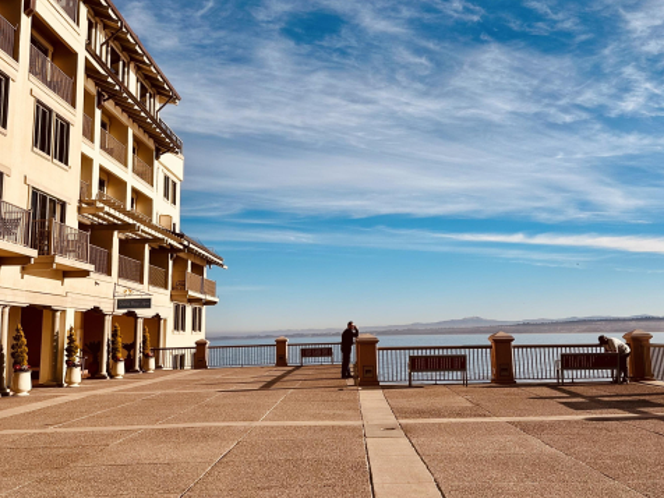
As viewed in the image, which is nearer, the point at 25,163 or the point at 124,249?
the point at 25,163

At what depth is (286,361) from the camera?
98.3 ft

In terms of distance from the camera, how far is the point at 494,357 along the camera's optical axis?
19697 mm

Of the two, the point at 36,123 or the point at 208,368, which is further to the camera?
the point at 208,368

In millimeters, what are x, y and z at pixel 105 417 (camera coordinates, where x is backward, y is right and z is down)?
(-13574, -4333, 3222)

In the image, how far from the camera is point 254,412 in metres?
13.9

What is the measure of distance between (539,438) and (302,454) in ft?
11.2

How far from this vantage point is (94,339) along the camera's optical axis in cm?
3063

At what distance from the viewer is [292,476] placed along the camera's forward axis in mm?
7790

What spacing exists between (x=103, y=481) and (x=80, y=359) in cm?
1814

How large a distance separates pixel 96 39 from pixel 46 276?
35.8 feet

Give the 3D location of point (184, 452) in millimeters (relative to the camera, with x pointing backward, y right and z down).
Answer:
(-9443, -1956, 2703)

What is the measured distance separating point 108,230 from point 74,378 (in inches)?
277

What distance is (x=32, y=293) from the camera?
20.9 meters

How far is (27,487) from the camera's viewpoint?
7.48 m

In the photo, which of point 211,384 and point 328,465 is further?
point 211,384

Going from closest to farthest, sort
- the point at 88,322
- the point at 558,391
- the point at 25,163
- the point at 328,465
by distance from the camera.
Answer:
the point at 328,465, the point at 558,391, the point at 25,163, the point at 88,322

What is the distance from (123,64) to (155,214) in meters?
7.67

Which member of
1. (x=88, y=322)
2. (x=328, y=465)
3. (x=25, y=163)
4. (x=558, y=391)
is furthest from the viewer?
(x=88, y=322)

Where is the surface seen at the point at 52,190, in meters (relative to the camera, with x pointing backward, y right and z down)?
(-21.98, -8.74, -1.83)

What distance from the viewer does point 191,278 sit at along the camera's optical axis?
39699 mm

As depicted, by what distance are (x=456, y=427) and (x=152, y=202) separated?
26.7 meters

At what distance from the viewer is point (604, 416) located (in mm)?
12194
